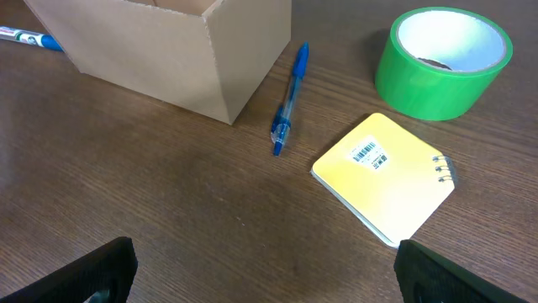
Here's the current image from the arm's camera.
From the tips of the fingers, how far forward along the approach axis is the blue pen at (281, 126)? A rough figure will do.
15 cm.
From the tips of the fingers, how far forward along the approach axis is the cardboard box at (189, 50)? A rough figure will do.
13 cm.
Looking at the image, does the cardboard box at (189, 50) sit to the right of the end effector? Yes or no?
No.
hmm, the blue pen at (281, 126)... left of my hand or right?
Right.
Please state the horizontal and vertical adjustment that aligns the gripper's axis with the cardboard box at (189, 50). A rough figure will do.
Left: 5 cm, then up: 6 cm.
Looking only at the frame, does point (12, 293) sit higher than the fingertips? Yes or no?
No.
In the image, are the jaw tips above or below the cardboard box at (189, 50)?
Below.
